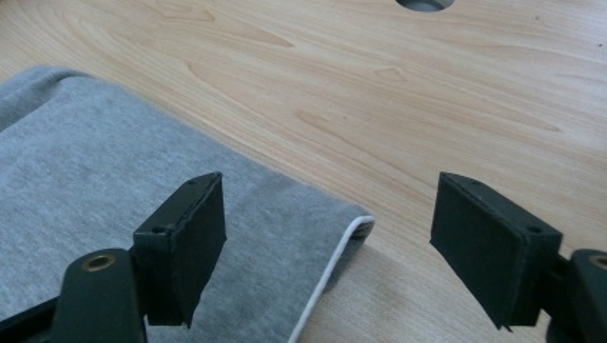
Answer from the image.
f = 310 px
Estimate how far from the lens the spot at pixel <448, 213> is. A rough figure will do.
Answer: ~9 centimeters.
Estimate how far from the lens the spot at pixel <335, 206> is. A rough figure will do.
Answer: ~13 centimeters.
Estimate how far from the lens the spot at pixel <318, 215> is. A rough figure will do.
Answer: ~13 centimeters.
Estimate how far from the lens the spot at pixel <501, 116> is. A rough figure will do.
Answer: ~19 centimeters.
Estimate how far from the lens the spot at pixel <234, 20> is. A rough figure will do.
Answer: ~24 centimeters.
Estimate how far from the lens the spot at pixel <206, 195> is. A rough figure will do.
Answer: ~8 centimeters.
